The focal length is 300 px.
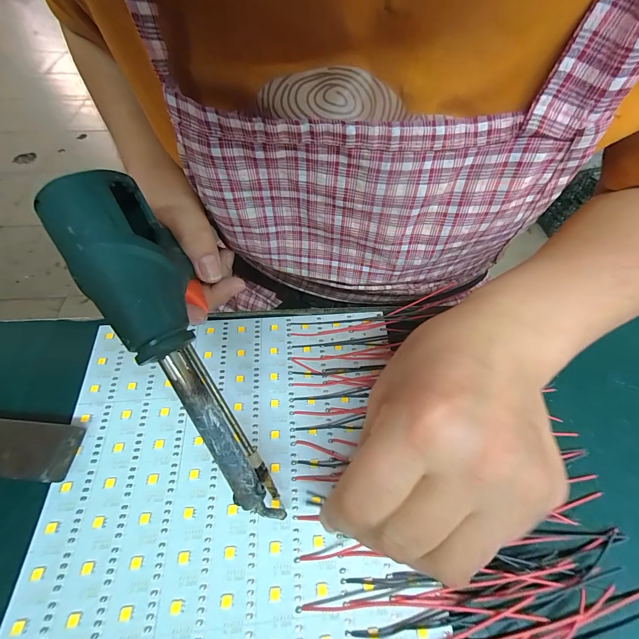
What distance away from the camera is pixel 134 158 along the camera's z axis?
22.8 centimetres

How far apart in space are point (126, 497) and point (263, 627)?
0.10 meters

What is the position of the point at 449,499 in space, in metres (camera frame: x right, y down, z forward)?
(0.044, 0.062, 0.105)

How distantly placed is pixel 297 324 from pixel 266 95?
143 millimetres

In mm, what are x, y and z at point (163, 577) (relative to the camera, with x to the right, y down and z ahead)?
(-80, 132, 156)

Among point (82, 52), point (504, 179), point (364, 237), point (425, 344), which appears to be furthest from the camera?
point (82, 52)

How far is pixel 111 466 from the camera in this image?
0.18 m

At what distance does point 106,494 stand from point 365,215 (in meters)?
0.22

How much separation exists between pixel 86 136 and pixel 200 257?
261.1 centimetres

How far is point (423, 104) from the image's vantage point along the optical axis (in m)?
0.14

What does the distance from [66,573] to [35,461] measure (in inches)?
2.31

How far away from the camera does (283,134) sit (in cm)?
14.6

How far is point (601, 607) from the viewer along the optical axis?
0.15m

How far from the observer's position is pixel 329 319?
240 millimetres

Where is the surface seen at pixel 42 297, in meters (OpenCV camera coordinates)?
(-1.101, -0.087, 1.213)

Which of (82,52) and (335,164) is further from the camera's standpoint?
(82,52)

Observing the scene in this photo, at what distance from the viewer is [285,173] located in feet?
0.56

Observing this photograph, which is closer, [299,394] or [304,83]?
[304,83]

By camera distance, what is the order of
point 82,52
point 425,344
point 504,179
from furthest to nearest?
point 82,52 > point 504,179 > point 425,344

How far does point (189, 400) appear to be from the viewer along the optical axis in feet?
0.46

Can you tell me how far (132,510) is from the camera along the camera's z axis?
0.17m

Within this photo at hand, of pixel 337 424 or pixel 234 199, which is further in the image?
pixel 337 424

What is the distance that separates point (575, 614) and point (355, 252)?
0.22 metres
